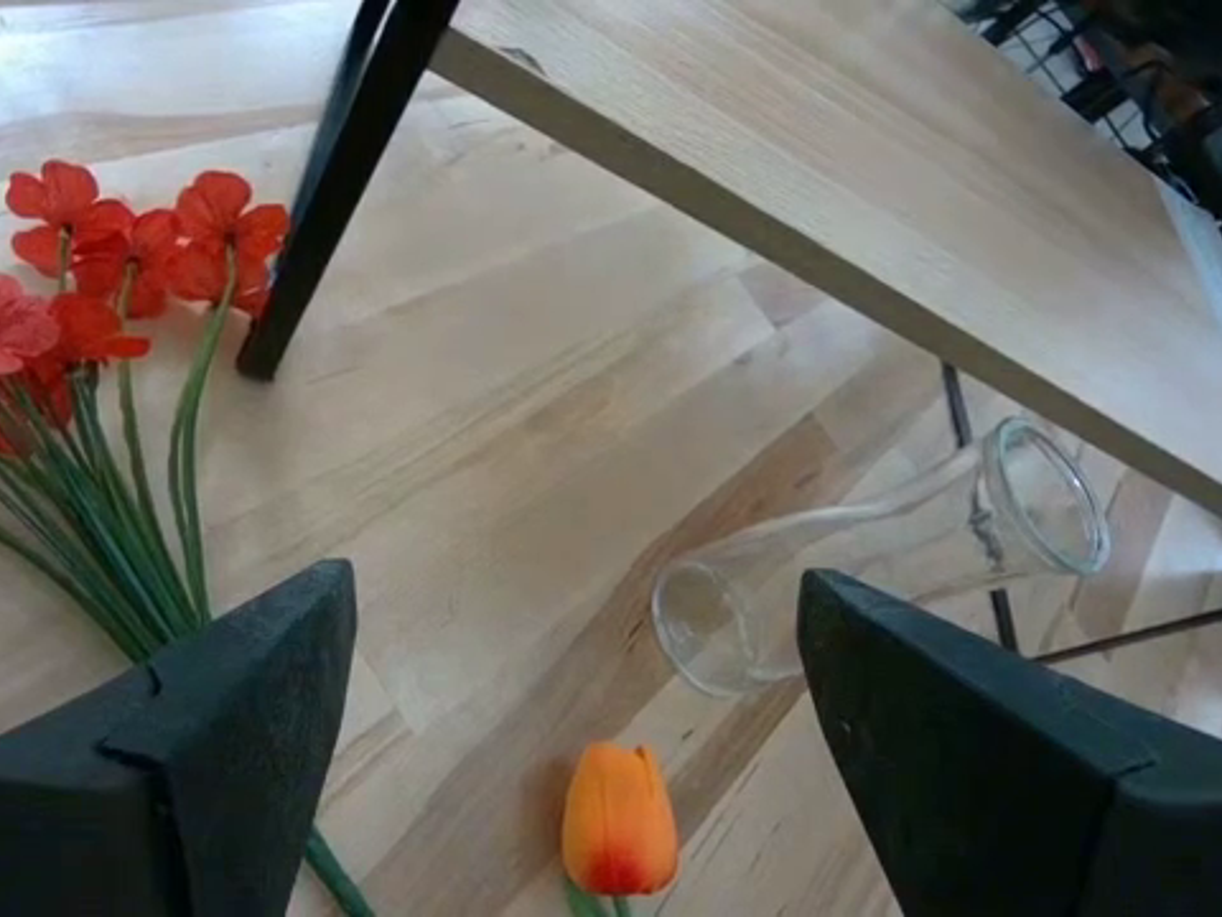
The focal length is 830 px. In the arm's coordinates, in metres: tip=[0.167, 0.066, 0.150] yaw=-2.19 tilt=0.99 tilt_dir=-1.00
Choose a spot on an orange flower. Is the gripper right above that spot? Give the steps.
Orange flower: pixel (54, 199)
Spot straight below the gripper: (269, 796)
Offset right in the image: about -0.100 m
Offset up in the image: about 0.161 m
Image right, in the arm's axes = (cos(yaw), sin(yaw)) = (cos(-2.19), sin(-2.19)) = (-0.580, -0.814)
Image up, in the arm's axes = (-sin(yaw), cos(yaw)) = (0.814, -0.580)
Move = offset right * image right + offset up * image up = -0.100 * (-0.580, -0.814) + 0.161 * (0.814, -0.580) = (0.189, -0.012) m
Target = tip + move = (0.167, 0.066) + (0.189, -0.012) = (0.356, 0.054) m
Length of the move = sqrt(0.189^2 + (-0.012)^2) = 0.189 m
Lined up (within 0.02 m)? 0.189 >= 0.02, so no
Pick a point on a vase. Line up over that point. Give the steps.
Vase: pixel (994, 520)
Spot straight below the gripper: (269, 796)
Offset right in the image: about 0.162 m
Offset up in the image: about 0.067 m
Image right, in the arm's axes = (cos(yaw), sin(yaw)) = (cos(-2.19), sin(-2.19)) = (-0.580, -0.814)
Image up, in the arm's axes = (-sin(yaw), cos(yaw)) = (0.814, -0.580)
Move = offset right * image right + offset up * image up = 0.162 * (-0.580, -0.814) + 0.067 * (0.814, -0.580) = (-0.039, -0.171) m
Target = tip + move = (0.167, 0.066) + (-0.039, -0.171) = (0.128, -0.105) m
Length of the move = sqrt((-0.039)^2 + (-0.171)^2) = 0.175 m
Lined up before the move (within 0.02 m)? 0.175 >= 0.02, so no
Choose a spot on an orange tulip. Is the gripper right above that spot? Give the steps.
Orange tulip: pixel (619, 839)
Spot straight below the gripper: (269, 796)
Offset right in the image: about 0.098 m
Offset up in the image: about -0.009 m
Image right, in the arm's axes = (cos(yaw), sin(yaw)) = (cos(-2.19), sin(-2.19)) = (-0.580, -0.814)
Image up, in the arm's axes = (-sin(yaw), cos(yaw)) = (0.814, -0.580)
Move = offset right * image right + offset up * image up = 0.098 * (-0.580, -0.814) + (-0.009) * (0.814, -0.580) = (-0.064, -0.075) m
Target = tip + move = (0.167, 0.066) + (-0.064, -0.075) = (0.103, -0.009) m
Length of the move = sqrt((-0.064)^2 + (-0.075)^2) = 0.099 m
Lined up (within 0.02 m)? 0.099 >= 0.02, so no
